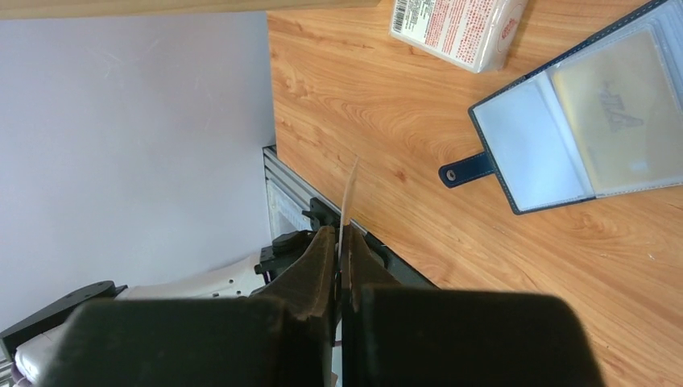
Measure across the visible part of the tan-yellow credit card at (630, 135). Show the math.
True size ≈ 9.2 cm
Edges: (599, 49), (649, 187)
Size in the image = √((649 - 599)² + (187 - 49)²) = 147 px
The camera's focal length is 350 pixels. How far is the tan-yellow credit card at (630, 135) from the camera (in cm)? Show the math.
Depth = focal length × true size / size in the image = 350 × 9.2 / 147 = 21.9 cm
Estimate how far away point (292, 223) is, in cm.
73.9
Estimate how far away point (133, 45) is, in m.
0.533
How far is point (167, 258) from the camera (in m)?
0.733
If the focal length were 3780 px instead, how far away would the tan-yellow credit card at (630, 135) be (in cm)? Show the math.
Depth = focal length × true size / size in the image = 3780 × 9.2 / 147 = 236.6 cm
